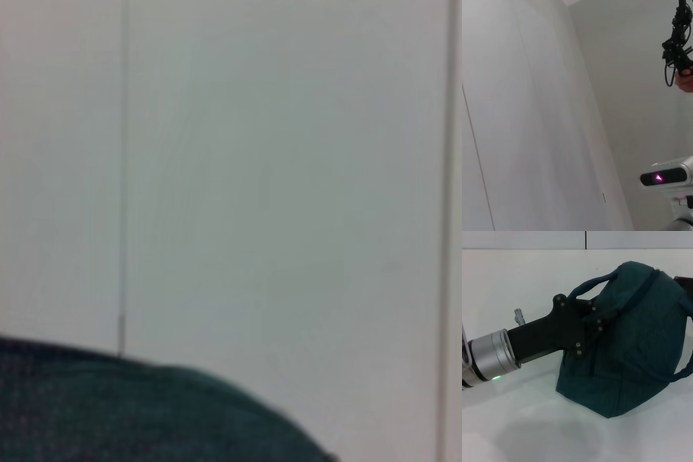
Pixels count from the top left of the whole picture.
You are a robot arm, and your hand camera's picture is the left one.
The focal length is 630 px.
**which is deeper the spot at pixel (161, 7) or the spot at pixel (453, 424)**
The spot at pixel (161, 7).

**Guess how far the spot at pixel (102, 344) is from the lens. Use cm.**
65.9 centimeters.

**If I'm looking through this camera, how far away is the spot at pixel (21, 143) in cm?**
77.6 centimeters.

**Find the distance between the spot at pixel (94, 235) and the camera. Use cm.**
66.7 centimeters.

**Quick check: how far is the spot at pixel (371, 27) from the spot at pixel (167, 92) in cm?**
21.4 centimeters.

**Say the depth of the spot at pixel (167, 92). Use cm.**
58.0 centimeters.

**How far back from the lens is the spot at pixel (371, 27) in cm?**
43.2 centimeters.

